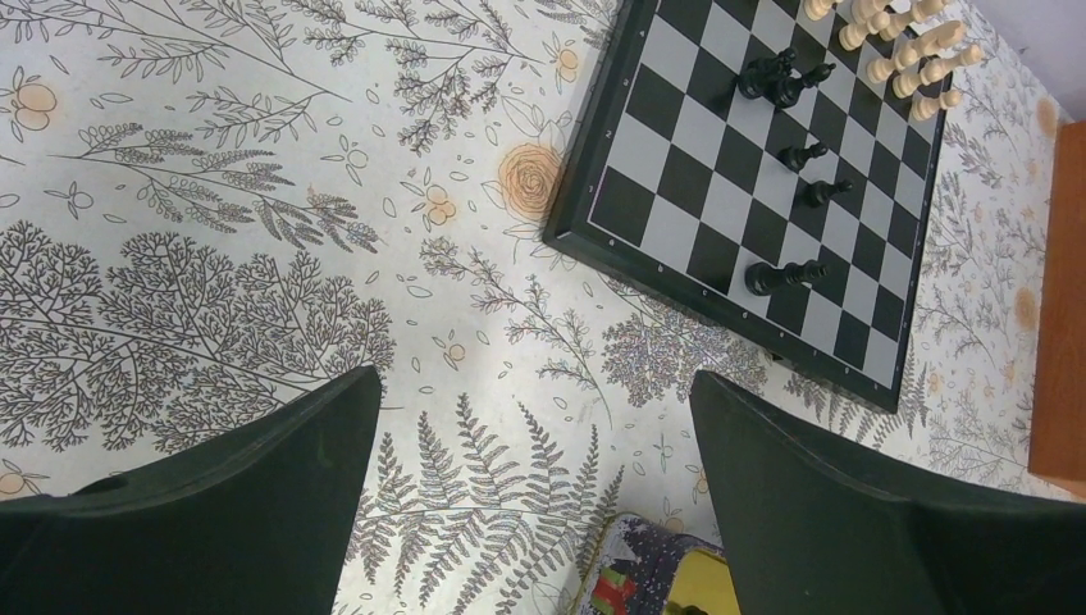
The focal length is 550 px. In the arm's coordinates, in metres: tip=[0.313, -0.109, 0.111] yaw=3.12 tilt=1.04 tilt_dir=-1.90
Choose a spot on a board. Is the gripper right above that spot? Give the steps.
Board: at (676, 210)
Going straight down, the gripper lands at: (430, 376)
Gap right in the picture ≈ 0.126 m
Gap up in the picture ≈ 0.087 m
Picture right, in the arm's axes = (cos(yaw), sin(yaw)) = (cos(3.12), sin(3.12)) = (-1.000, 0.022)
Picture up, in the arm's axes = (-sin(yaw), cos(yaw)) = (-0.022, -1.000)
Move = gap right * picture right + gap up * picture up = 0.126 * (-1.000, 0.022) + 0.087 * (-0.022, -1.000) = (-0.128, -0.084) m
New position = tip + move = (0.313, -0.109) + (-0.128, -0.084) = (0.185, -0.193) m
Length of the move = sqrt((-0.128)^2 + (-0.084)^2) = 0.153 m
Lined up (within 0.02 m)? 0.153 >= 0.02, so no
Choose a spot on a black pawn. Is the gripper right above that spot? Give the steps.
Black pawn: at (793, 156)
Going straight down, the gripper lands at: (430, 376)
Gap right in the picture ≈ 0.212 m
Gap up in the picture ≈ 0.130 m
Picture right, in the arm's axes = (cos(yaw), sin(yaw)) = (cos(3.12), sin(3.12)) = (-1.000, 0.022)
Picture up, in the arm's axes = (-sin(yaw), cos(yaw)) = (-0.022, -1.000)
Move = gap right * picture right + gap up * picture up = 0.212 * (-1.000, 0.022) + 0.130 * (-0.022, -1.000) = (-0.215, -0.125) m
New position = tip + move = (0.313, -0.109) + (-0.215, -0.125) = (0.098, -0.234) m
Length of the move = sqrt((-0.215)^2 + (-0.125)^2) = 0.249 m
Lined up (within 0.02 m)? 0.249 >= 0.02, so no
